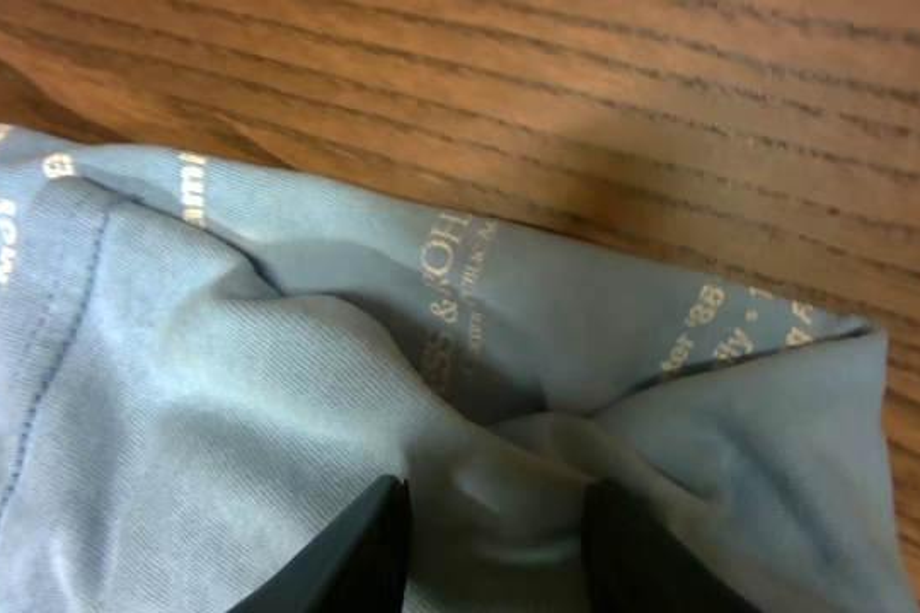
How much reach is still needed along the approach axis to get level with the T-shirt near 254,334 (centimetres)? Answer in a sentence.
For the fingertips to be even with the T-shirt near 254,334, the arm must advance 2.3 centimetres.
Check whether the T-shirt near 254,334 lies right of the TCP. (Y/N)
N
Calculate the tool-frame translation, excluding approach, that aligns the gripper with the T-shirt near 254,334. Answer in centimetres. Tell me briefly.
Go 4.6 centimetres to the left and 2.1 centimetres up.
